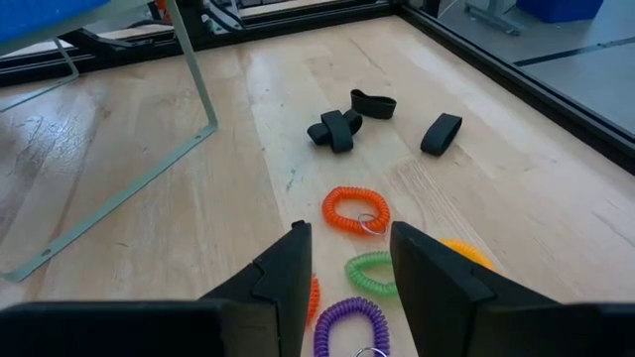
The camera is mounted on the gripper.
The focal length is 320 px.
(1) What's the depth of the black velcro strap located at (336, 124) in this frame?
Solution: 13 inches
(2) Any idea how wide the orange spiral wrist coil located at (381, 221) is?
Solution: 2 inches
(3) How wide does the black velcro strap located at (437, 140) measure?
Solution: 1 inch
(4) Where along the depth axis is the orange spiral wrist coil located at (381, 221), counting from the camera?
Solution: 10 inches
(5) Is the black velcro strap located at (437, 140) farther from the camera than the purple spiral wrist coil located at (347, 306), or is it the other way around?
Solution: The black velcro strap
